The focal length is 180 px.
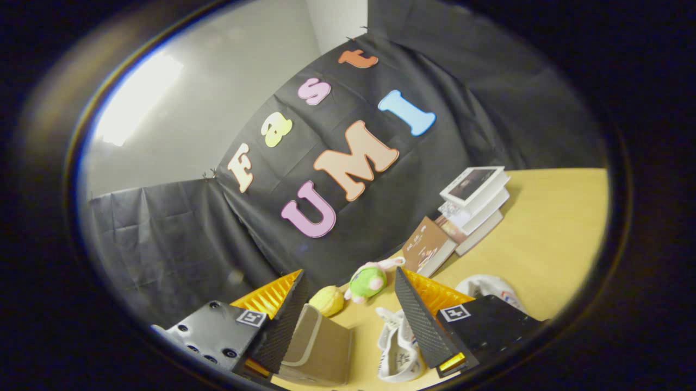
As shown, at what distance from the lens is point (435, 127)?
2.511ft

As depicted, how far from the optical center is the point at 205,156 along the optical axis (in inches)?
43.43

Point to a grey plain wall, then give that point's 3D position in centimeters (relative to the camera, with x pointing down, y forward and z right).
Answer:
[228, 98], at (-95.4, 90.8, -98.3)

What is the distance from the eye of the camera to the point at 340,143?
934 millimetres

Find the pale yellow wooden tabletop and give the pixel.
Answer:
(549,228)

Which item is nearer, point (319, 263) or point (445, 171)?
point (445, 171)

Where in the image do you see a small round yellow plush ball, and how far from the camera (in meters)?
(327, 300), 0.578 meters

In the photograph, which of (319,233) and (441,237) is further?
(319,233)

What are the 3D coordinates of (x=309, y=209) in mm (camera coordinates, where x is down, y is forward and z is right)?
(52, 1059, -262)

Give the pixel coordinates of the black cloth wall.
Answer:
[163, 233]

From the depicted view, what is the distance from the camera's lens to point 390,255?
3.098 ft

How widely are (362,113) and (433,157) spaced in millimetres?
467

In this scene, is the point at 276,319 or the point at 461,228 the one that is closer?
the point at 276,319

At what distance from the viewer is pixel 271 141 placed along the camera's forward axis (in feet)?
3.461

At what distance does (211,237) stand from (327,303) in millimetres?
875

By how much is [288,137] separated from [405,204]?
84.8 centimetres

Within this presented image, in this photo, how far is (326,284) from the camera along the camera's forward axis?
106.6 cm

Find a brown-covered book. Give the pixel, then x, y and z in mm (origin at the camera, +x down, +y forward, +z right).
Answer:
(427,247), at (154, 485, 223)

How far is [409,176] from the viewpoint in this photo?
2.868 ft

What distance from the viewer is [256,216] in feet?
3.757

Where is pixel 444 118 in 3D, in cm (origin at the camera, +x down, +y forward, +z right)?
(-49.3, 73.1, 47.2)

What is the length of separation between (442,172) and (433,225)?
0.419 meters
